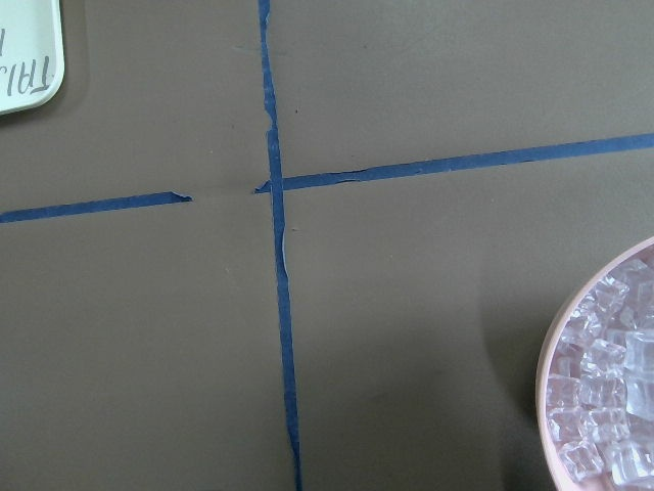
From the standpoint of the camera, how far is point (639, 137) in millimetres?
335

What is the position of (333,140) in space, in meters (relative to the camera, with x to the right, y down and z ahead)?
(0.004, -0.082, 0.374)

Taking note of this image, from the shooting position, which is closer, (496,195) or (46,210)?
(496,195)

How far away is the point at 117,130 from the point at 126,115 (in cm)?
1.5

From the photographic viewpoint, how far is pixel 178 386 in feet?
1.273

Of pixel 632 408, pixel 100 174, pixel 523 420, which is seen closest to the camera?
pixel 632 408

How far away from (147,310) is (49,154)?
167mm

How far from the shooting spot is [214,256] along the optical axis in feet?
1.272

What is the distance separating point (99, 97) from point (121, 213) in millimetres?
105

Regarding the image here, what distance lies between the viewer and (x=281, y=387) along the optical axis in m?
0.373

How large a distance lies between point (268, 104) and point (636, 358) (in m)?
0.313

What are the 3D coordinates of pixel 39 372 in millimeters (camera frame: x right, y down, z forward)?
(-252, 113, 411)

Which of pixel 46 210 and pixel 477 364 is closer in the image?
pixel 477 364

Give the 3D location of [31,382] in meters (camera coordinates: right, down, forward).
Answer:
(-0.260, 0.121, 0.412)

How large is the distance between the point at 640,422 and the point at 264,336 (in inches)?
10.16

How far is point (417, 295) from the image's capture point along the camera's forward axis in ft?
1.172

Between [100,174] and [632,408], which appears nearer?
[632,408]

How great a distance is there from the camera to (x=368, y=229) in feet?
1.201

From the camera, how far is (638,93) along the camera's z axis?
1.104 ft

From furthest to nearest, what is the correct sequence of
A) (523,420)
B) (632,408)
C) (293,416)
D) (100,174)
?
1. (100,174)
2. (293,416)
3. (523,420)
4. (632,408)

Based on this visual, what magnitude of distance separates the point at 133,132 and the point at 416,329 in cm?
28.8

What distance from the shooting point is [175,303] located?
0.392 meters

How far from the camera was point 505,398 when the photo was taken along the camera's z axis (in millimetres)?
342
